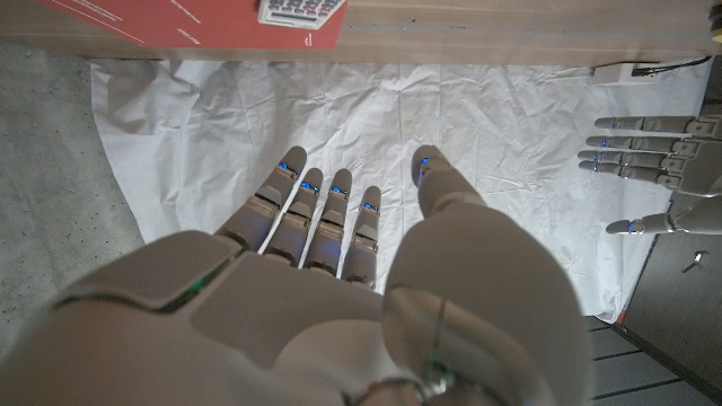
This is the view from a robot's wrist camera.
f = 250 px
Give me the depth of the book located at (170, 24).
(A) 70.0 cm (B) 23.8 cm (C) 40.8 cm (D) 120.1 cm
(B)
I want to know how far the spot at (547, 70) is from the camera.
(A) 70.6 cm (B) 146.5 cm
(A)
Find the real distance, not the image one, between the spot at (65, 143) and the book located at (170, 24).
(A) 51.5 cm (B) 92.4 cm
(A)
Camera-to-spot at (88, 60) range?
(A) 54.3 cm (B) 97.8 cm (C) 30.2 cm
(A)
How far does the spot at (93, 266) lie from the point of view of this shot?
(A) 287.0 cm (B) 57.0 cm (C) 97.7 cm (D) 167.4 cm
(B)
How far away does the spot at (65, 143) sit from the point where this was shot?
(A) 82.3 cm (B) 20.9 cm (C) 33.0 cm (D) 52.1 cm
(D)
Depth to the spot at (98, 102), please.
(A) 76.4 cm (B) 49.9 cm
(B)
